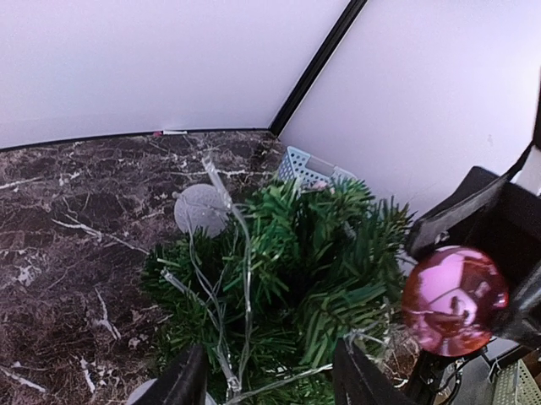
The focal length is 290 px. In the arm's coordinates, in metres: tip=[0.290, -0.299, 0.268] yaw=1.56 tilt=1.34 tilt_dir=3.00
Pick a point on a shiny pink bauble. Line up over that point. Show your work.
Shiny pink bauble: at (455, 290)
Spot straight below the gripper: (226, 382)
Gap right in the picture ≈ 0.054 m
Gap up in the picture ≈ 0.011 m
Picture right, in the arm's axes = (cos(yaw), sin(yaw)) = (cos(1.56), sin(1.56)) = (0.011, 1.000)
Picture up, in the arm's axes = (-sin(yaw), cos(yaw)) = (-1.000, 0.011)
Move = gap right × picture right + gap up × picture up = 0.054 × (0.011, 1.000) + 0.011 × (-1.000, 0.011) = (-0.010, 0.054) m
Goal = tip + move = (0.290, -0.299) + (-0.010, 0.054) = (0.280, -0.245) m
Length of the move = √((-0.010)² + 0.054²) = 0.055 m
Lined up to begin with (within 0.02 m)? 0.055 ≥ 0.02, so no
